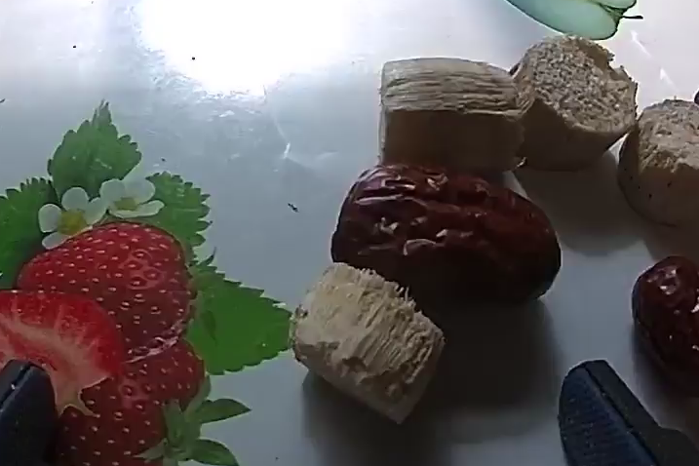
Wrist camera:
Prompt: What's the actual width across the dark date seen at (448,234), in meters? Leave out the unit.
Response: 0.024

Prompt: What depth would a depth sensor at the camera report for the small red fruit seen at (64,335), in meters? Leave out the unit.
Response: 0.117

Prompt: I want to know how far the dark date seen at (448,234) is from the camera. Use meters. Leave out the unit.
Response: 0.103

